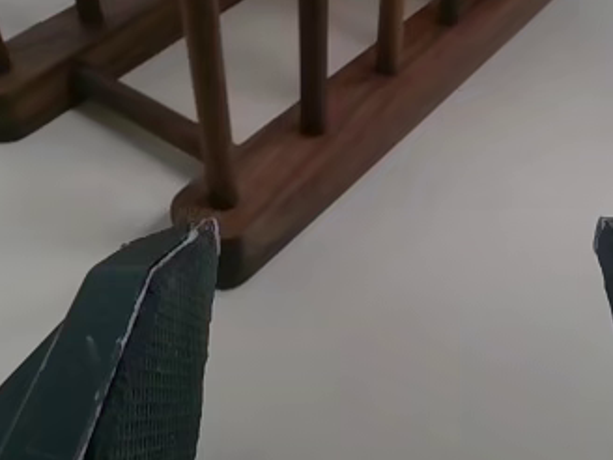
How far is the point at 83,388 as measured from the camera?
0.215ft

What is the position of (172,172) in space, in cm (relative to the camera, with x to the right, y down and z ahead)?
(-4.1, -1.8, 23.1)

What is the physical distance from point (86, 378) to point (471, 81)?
22.6cm

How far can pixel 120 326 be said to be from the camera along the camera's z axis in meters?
0.07

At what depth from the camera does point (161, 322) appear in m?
0.08

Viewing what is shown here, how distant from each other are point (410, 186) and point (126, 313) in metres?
0.17

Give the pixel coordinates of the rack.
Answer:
(249, 47)

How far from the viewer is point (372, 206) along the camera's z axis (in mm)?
224

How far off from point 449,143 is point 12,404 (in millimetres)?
197

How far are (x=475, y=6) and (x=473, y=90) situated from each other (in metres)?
0.03

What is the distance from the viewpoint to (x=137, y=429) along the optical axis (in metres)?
0.07

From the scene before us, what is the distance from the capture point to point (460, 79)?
261 mm

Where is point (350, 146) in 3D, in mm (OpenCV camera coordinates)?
(13, -25, 220)

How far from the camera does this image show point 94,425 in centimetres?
6.3

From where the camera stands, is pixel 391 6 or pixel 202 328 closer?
pixel 202 328

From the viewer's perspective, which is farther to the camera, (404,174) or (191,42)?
(404,174)

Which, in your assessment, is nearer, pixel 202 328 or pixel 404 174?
pixel 202 328

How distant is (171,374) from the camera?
82mm
